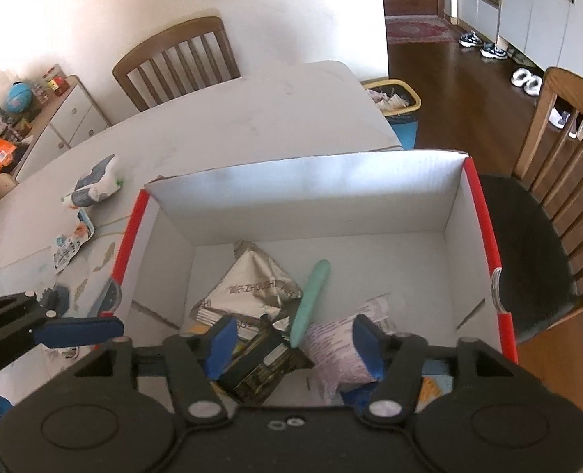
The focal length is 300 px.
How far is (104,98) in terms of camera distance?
1.04 meters

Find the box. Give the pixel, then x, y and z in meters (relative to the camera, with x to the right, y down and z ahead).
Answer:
[303,191], at (0.009, -0.036, 0.238)

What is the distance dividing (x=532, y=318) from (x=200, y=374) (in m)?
0.64

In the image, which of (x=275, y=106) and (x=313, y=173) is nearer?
(x=313, y=173)

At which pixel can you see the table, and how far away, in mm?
(237,109), 449 mm

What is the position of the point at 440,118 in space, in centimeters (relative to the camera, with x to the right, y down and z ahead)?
(75.1, -60.6, 133.4)

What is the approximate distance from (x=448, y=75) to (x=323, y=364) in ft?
6.34

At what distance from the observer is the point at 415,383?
0.06m

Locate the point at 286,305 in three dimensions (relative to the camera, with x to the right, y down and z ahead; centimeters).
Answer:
(-0.4, 5.4, 23.5)

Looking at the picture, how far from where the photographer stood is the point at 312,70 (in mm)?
466

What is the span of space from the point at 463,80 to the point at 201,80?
4.867 feet

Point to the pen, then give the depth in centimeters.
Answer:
(309,298), 24.5 centimeters

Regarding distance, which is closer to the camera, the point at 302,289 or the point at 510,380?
the point at 510,380

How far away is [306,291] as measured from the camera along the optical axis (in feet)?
0.83

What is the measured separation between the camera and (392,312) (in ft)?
0.78

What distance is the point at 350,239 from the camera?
28.1 cm

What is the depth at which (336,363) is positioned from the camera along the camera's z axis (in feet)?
0.63

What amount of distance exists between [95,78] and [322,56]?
37.03 inches

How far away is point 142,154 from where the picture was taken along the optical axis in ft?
1.50
